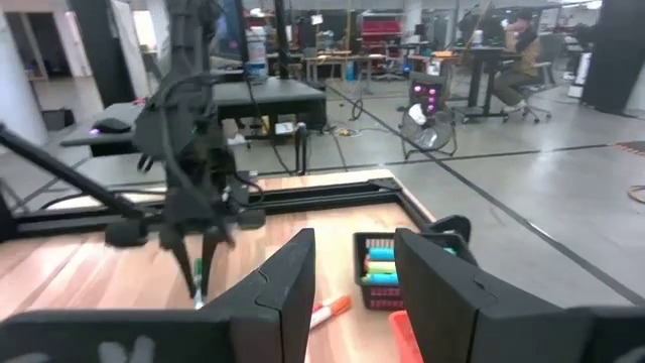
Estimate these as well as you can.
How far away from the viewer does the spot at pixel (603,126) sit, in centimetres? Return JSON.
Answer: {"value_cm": 414.3}
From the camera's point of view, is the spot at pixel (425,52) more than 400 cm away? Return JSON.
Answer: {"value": true}
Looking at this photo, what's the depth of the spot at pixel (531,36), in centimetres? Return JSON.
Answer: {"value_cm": 420.1}
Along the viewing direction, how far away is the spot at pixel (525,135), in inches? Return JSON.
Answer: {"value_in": 152.1}
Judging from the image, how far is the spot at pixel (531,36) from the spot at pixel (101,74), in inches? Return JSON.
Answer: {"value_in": 201.1}
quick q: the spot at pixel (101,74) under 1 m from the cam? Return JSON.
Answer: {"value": false}
